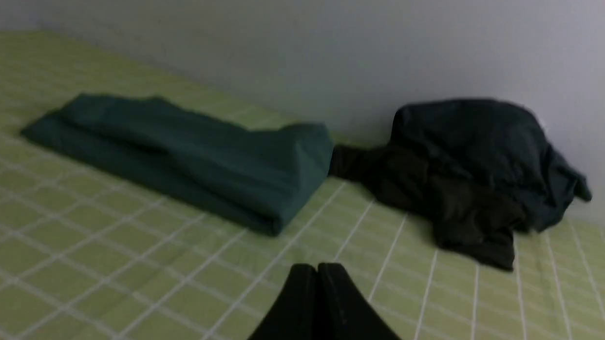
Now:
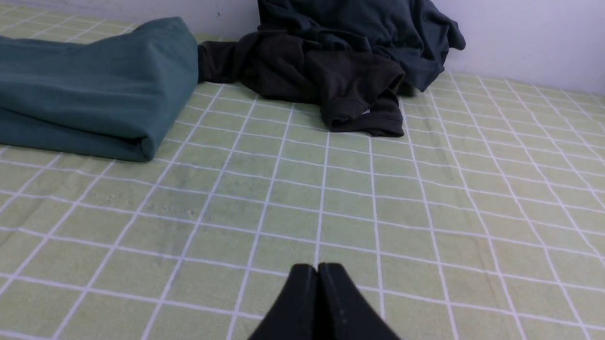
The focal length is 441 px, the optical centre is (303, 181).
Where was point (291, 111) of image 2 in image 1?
[403, 220]
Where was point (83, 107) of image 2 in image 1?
[236, 180]
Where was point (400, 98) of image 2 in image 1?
[513, 233]
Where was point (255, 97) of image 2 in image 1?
[372, 199]
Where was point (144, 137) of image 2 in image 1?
[276, 218]
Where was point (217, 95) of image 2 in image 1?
[338, 190]
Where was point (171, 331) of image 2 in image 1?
out of view
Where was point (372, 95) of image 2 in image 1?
[488, 228]
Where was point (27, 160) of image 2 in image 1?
[181, 212]
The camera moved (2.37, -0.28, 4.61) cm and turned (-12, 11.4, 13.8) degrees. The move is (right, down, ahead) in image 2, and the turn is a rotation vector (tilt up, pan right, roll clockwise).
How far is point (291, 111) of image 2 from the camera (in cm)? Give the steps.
In image 1: (403, 220)
Lens distortion: small
Corrected for the turn = (403, 220) rotated by (12, -11.4, -13.8) degrees = (310, 114)
Shift in x = 310 - 291 = 19 px
Pixels from centre = 310 - 303 = 7 px
Depth = (focal length * move right - pixels from centre * move ahead) / shift = (441 * 2.37 - 7 * 4.61) / 19 = (1045.17 - 32.27) / 19 = 1012.9 / 19 = 53.3 cm
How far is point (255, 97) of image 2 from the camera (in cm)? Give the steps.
In image 1: (372, 199)
Lens distortion: small
Corrected for the turn = (372, 199) rotated by (12, -11.4, -13.8) degrees = (276, 100)
Shift in x = 276 - 255 = 21 px
Pixels from centre = 276 - 303 = -27 px
Depth = (focal length * move right - pixels from centre * move ahead) / shift = (441 * 2.37 - (-27) * 4.61) / 21 = (1045.17 - (-124.47)) / 21 = 1169.64 / 21 = 55.7 cm
